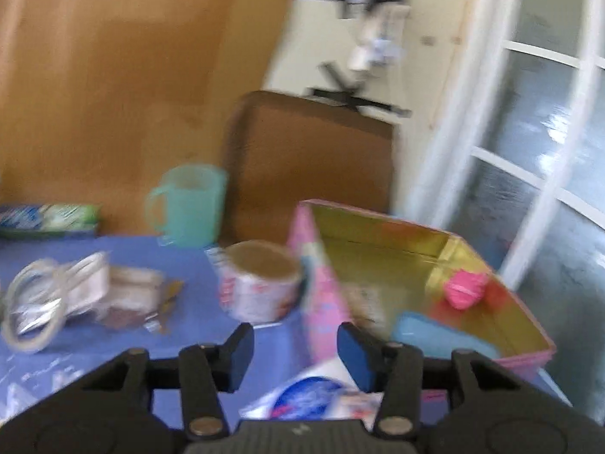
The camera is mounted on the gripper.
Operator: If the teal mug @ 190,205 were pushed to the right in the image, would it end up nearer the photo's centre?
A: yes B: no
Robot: A
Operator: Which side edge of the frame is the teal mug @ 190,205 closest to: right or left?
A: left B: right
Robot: A
